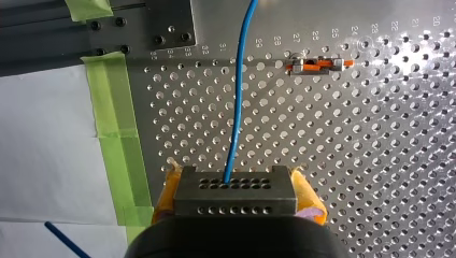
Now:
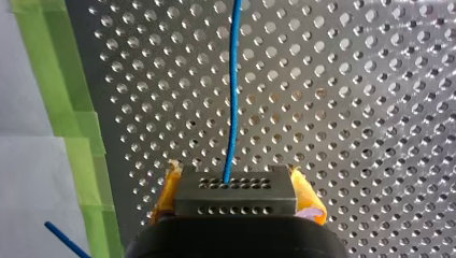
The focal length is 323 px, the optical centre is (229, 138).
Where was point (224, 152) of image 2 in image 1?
hidden
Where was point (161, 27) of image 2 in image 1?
[208, 150]
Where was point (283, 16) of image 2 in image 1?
[295, 145]
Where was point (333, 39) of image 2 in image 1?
[331, 161]
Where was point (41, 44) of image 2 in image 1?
[117, 159]
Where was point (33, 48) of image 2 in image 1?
[111, 162]
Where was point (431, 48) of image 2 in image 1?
[401, 169]
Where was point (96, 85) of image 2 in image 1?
[155, 188]
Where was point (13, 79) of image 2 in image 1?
[91, 182]
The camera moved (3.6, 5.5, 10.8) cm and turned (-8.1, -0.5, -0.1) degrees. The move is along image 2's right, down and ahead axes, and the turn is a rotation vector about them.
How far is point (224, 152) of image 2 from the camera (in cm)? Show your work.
Same point in image 1: hidden, so can't triangulate
Depth ~ 31.7 cm
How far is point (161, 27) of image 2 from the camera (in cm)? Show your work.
Same point in image 1: (208, 150)
Lens distortion: small
Without the rotation = (208, 150) rotated by (8.1, 0.5, 0.1) degrees = (211, 104)
Shift in y = 104 - 27 = 77 px
Pixels from centre = 104 - 138 = -34 px
Depth = (focal length * move down - pixels from centre * move ahead) / shift = (323 * 5.5 - (-34) * 10.8) / 77 = (1776.5 - (-367.2)) / 77 = 2143.7 / 77 = 27.8 cm
